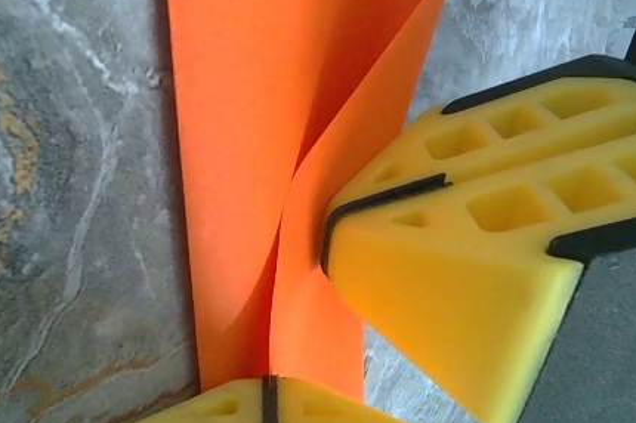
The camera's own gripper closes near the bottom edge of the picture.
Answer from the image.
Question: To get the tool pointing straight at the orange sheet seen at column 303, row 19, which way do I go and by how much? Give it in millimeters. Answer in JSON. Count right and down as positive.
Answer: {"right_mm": 5, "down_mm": -57}

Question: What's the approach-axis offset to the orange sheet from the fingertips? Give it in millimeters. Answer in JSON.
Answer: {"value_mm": 24}

